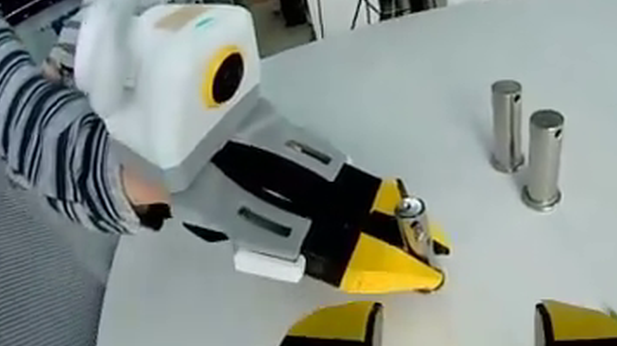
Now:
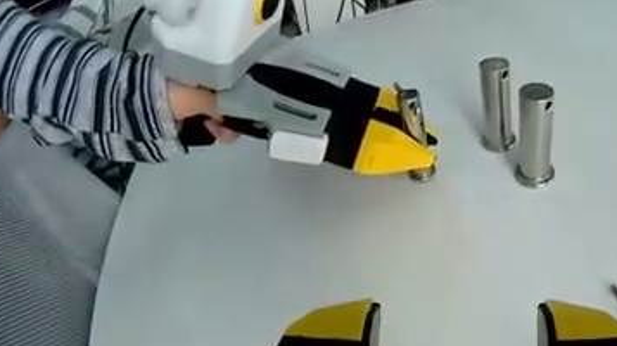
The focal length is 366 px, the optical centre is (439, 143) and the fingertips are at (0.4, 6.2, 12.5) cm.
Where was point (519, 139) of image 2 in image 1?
[528, 162]
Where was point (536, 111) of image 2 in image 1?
[546, 138]
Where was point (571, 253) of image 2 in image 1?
[572, 276]
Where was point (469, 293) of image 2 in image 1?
[471, 309]
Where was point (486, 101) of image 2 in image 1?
[497, 122]
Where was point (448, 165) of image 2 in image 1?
[454, 185]
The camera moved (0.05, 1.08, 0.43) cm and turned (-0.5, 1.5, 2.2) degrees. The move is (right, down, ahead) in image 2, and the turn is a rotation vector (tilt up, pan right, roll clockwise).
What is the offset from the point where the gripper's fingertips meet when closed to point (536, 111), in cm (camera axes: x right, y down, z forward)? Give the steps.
Same point in image 1: (546, 138)
Lens distortion: small
Without the rotation = (546, 138) rotated by (0.5, -1.5, -2.2) degrees = (535, 131)
Shift in y = 131 - 111 = 20 px
Pixels from centre = 131 - 143 = -12 px
Depth = (focal length * move down - pixels from centre * move ahead) / shift = (366 * 1.08 - (-12) * 0.43) / 20 = (395.28 - (-5.16)) / 20 = 400.44 / 20 = 20.0 cm
Right of the camera = (x - centre x) * depth / focal length = (536 - 439) * 20.0 / 366 = 5.3 cm
Down from the camera = (y - centre y) * depth / focal length = (111 - 143) * 20.0 / 366 = -1.7 cm
From the fingertips = (right, down, depth) - fingertips = (5.3, -1.7, 20.0) - (0.4, 6.2, 12.5) = (4.9, -7.9, 7.5) cm
Between the fingers? no
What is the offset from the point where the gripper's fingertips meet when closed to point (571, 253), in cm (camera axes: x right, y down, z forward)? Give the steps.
Same point in image 1: (572, 276)
Lens distortion: too large to triangulate
Estimated depth ≈ 18.5 cm
Right of the camera ≈ 7.2 cm
Down from the camera ≈ 6.0 cm
From the fingertips = (right, down, depth) - fingertips = (7.2, 6.0, 18.5) - (0.4, 6.2, 12.5) = (6.8, -0.2, 6.0) cm
Between the fingers? no
